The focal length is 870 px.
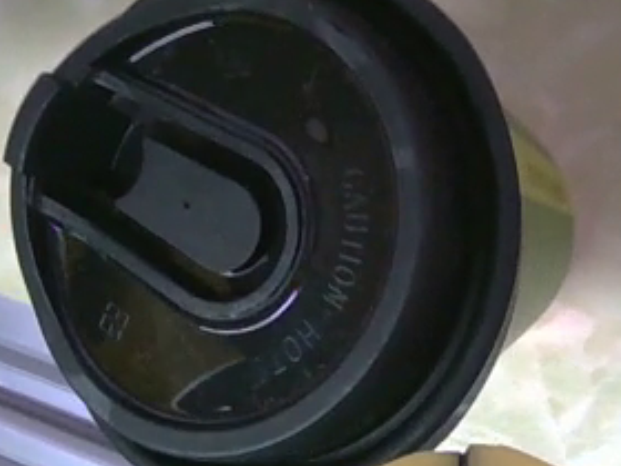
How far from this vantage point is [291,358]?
0.415 feet

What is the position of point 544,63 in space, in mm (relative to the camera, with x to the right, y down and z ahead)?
(64, -47, 230)

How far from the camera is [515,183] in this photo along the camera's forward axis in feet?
0.404

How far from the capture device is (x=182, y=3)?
0.134 m

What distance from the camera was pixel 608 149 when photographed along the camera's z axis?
0.726 feet

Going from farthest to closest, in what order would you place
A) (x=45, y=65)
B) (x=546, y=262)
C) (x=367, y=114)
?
1. (x=45, y=65)
2. (x=546, y=262)
3. (x=367, y=114)

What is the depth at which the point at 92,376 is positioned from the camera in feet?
0.461

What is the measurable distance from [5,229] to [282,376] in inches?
8.78

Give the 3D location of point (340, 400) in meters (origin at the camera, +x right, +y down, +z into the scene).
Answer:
(0.004, 0.023, 0.121)

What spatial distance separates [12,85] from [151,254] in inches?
8.33

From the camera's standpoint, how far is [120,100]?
141 mm

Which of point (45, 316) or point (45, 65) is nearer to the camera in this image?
point (45, 316)

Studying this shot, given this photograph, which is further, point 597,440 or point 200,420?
point 597,440

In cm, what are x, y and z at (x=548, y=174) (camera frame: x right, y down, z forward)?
(6.3, -1.5, 22.1)

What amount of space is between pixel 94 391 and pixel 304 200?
0.045 meters

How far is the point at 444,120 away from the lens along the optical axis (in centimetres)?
12.5

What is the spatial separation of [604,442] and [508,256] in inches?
4.82

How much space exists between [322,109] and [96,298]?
4.8 cm

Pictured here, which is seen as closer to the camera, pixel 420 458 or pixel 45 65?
pixel 420 458

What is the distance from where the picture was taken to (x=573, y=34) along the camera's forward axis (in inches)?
8.90

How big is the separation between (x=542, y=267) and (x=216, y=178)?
0.350 ft

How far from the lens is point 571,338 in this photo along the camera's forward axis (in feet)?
0.744

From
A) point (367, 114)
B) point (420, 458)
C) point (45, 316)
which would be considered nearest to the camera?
point (420, 458)
